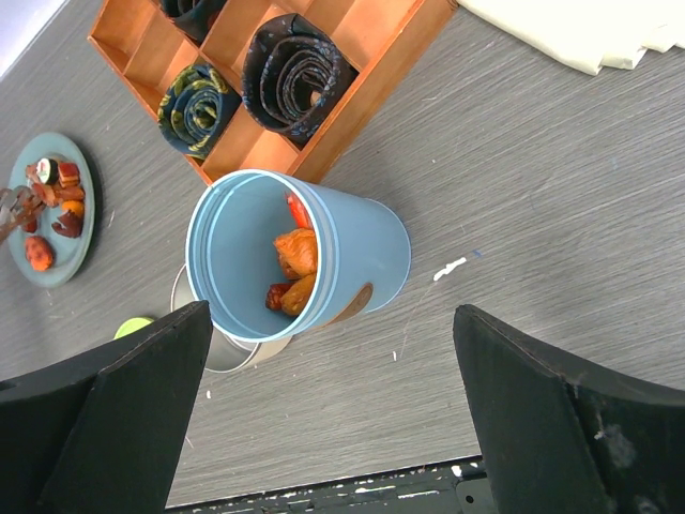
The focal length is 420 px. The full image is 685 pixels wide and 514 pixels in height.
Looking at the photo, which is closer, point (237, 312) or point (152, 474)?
point (152, 474)

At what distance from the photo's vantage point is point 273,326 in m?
0.29

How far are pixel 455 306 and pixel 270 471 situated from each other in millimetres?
267

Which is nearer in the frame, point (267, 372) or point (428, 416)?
point (428, 416)

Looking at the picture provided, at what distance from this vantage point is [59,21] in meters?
0.61

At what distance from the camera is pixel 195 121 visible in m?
0.43

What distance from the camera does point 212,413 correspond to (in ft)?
1.57

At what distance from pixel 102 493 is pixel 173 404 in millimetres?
35

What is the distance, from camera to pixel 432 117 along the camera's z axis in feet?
1.17

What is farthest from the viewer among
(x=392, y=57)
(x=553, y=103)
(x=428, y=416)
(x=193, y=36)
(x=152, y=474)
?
(x=193, y=36)

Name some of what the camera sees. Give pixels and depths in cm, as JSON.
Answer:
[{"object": "light-blue cylinder", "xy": [364, 257], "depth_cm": 27.8}]

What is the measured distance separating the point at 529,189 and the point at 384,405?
0.22 meters

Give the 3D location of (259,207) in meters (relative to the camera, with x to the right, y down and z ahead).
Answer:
(-0.056, -0.039, 0.304)

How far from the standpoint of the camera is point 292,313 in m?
0.31

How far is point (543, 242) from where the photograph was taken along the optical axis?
1.042ft

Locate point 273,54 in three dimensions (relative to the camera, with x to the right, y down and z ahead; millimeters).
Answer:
(-54, -178, 358)

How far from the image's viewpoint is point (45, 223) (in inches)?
24.12

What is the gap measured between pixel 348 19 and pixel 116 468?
0.40m
